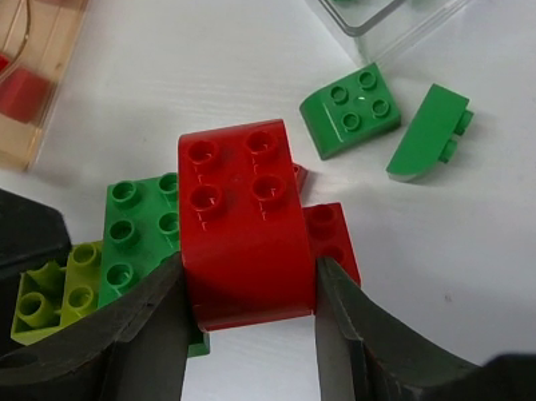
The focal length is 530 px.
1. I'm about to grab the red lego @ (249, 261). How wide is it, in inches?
About 1.2 in.
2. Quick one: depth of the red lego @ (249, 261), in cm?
About 12.8 cm.
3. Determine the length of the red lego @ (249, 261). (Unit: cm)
About 5.5 cm.
